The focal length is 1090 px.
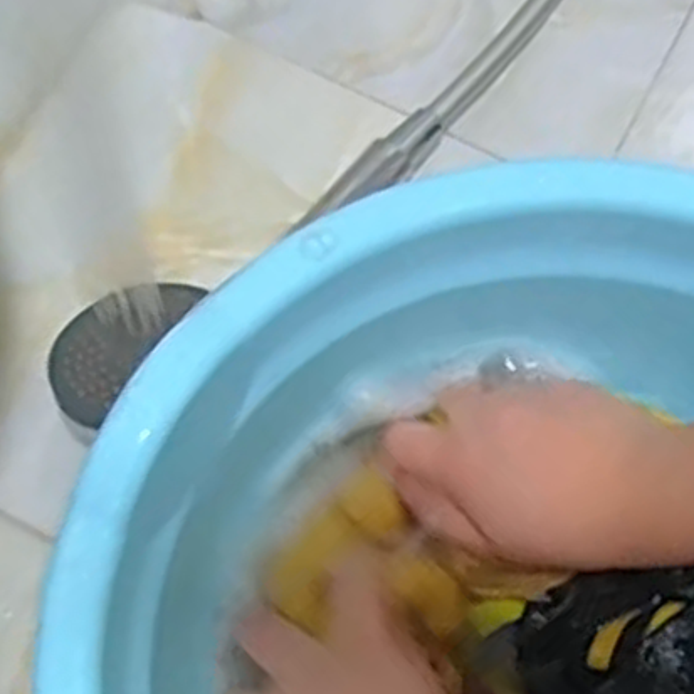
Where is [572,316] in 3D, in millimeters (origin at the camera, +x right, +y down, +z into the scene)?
(100, -13, 490)

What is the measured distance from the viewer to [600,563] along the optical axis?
0.447 m

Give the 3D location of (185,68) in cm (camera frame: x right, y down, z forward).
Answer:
(-9.2, -15.7, 64.1)

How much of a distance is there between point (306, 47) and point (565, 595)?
343 mm

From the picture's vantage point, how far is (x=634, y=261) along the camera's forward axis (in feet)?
1.486

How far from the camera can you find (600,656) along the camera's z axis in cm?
48.2

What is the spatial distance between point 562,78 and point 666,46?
63 mm

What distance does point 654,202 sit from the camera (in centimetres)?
43.9

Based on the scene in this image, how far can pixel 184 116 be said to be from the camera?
2.061 feet

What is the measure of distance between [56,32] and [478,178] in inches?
12.57

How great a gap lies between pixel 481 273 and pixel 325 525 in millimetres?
127

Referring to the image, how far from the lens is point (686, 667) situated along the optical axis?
1.518 ft

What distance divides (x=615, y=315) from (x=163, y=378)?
0.205 meters

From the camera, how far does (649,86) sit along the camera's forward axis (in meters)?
0.642

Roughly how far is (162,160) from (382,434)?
0.720 ft

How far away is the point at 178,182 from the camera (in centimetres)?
61.3

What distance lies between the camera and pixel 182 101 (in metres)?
0.632

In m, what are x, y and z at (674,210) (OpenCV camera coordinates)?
(0.129, -0.053, 0.436)
